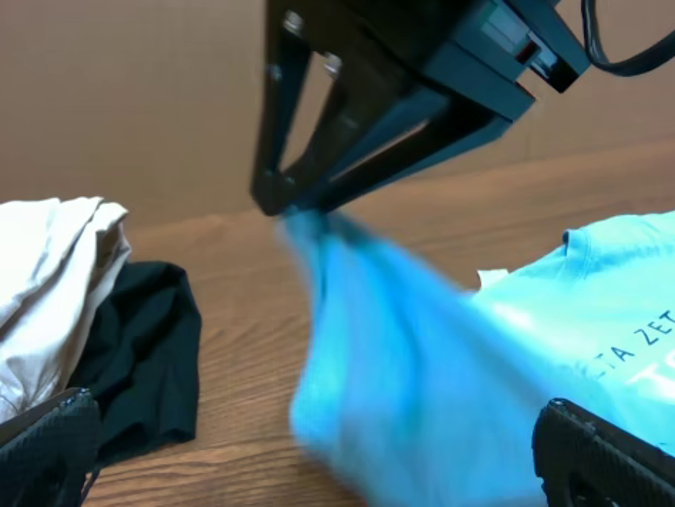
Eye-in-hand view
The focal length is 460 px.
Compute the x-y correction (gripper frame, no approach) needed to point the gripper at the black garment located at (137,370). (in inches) Left: 5.2 inches, down: 6.0 inches
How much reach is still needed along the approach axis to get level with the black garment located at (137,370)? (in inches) 7.5 inches
